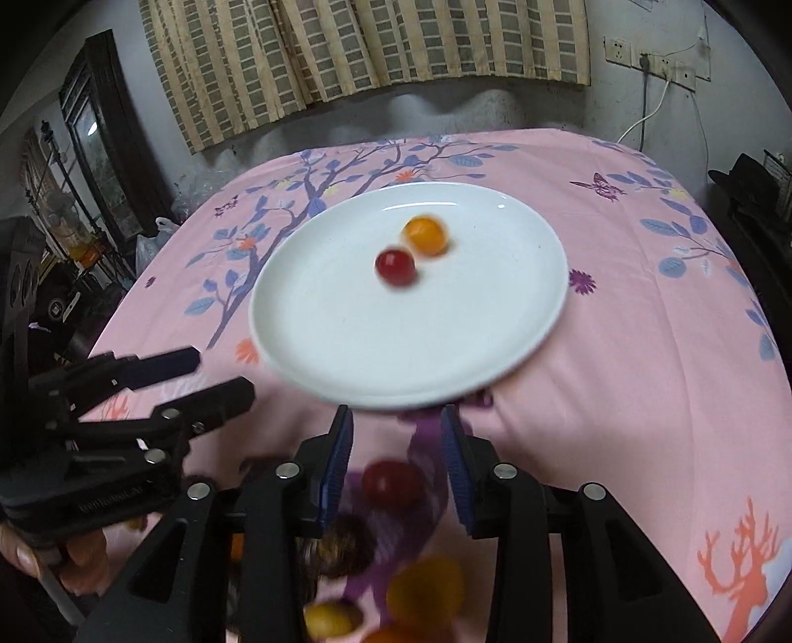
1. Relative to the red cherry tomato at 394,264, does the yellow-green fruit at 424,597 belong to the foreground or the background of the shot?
the foreground
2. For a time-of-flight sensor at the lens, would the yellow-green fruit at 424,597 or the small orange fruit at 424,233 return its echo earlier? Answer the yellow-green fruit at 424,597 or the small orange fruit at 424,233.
the yellow-green fruit
